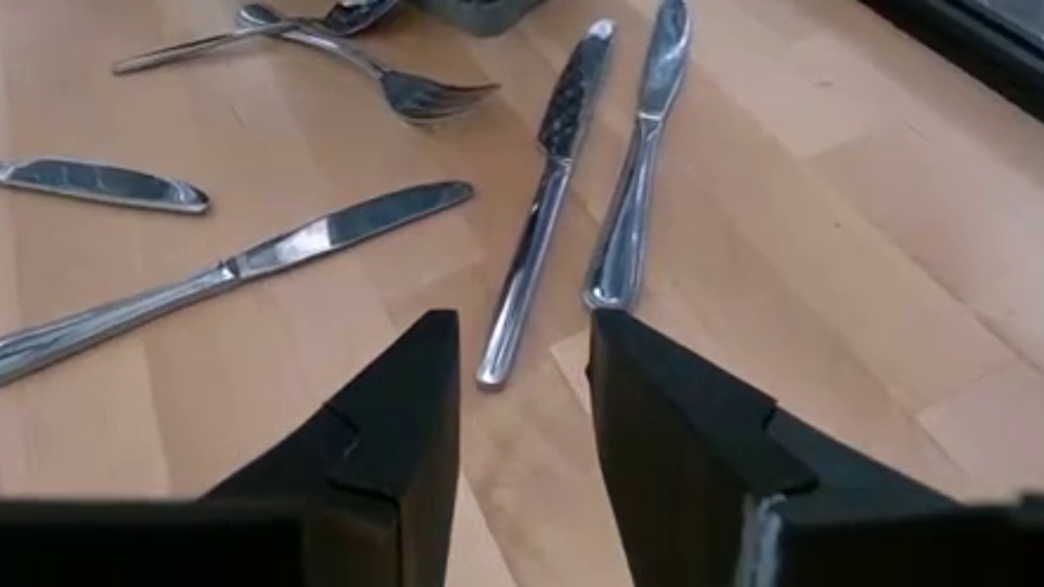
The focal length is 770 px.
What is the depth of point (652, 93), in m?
0.36
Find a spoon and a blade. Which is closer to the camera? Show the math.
Spoon: pixel (370, 1), depth ≈ 42.0 cm
Blade: pixel (413, 202), depth ≈ 33.6 cm
Comparison: 33.6 < 42.0
Closer: blade
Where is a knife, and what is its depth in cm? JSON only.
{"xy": [13, 356], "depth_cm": 30.5}
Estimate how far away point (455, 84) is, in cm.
39.0
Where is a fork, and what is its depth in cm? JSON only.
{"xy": [422, 100], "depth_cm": 37.9}
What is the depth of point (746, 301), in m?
0.29
